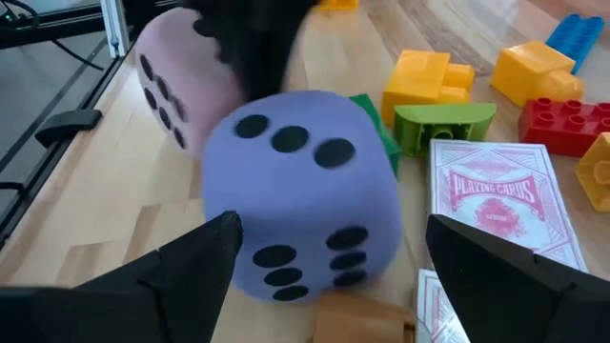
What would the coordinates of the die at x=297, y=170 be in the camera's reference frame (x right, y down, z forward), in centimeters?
(-0.3, -0.1, 11.8)
